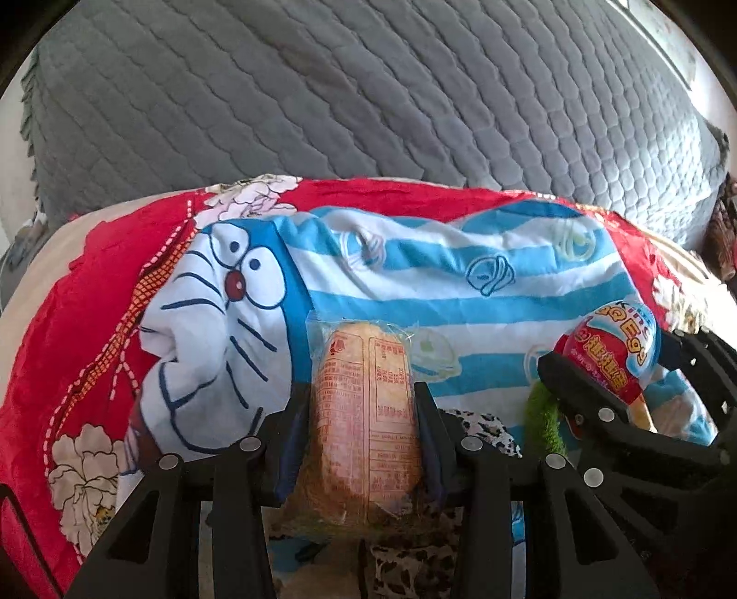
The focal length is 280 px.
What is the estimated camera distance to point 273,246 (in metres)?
0.156

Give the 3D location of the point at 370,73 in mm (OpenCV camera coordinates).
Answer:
(8, -298, 255)

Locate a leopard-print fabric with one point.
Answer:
(484, 429)

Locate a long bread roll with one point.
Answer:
(364, 415)

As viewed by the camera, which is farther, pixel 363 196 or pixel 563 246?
pixel 363 196

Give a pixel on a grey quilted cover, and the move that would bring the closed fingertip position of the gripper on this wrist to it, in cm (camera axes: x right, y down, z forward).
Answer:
(369, 92), offset (0.7, -31.1, 14.3)

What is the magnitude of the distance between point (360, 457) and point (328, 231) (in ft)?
0.405

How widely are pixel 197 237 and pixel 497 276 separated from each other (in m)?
0.188

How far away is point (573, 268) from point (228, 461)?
21.8 centimetres

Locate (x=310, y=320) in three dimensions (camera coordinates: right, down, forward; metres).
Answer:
(-0.031, 0.003, 0.163)

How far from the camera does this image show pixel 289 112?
281mm

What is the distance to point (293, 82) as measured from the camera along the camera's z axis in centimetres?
25.4

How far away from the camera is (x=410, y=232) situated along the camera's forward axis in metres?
0.169

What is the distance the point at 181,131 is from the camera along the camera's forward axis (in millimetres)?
262

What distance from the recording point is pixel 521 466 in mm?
67

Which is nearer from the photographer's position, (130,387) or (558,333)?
(130,387)

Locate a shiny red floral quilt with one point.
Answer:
(78,323)

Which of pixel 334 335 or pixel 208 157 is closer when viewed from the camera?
pixel 334 335

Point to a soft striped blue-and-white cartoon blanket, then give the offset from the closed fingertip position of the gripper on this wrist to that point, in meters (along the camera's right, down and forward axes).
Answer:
[415,286], offset (0.032, -0.053, 0.046)

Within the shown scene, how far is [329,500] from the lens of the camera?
74 millimetres

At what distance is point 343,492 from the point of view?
0.076m

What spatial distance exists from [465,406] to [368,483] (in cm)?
7.8
